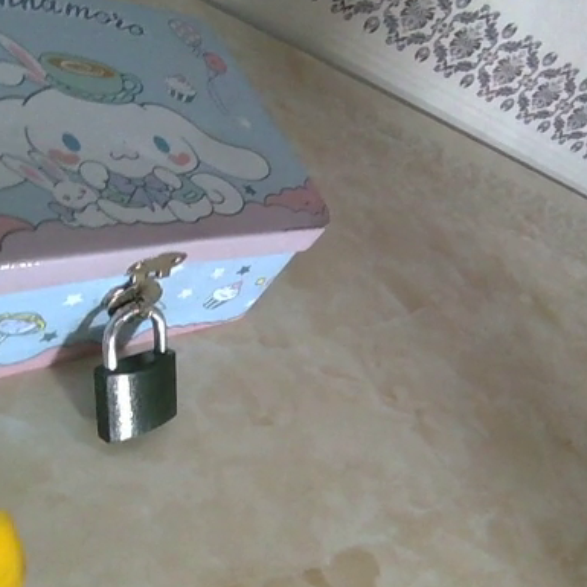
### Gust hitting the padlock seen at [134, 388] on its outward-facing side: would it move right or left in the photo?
right

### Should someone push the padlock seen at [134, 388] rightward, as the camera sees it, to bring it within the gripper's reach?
yes

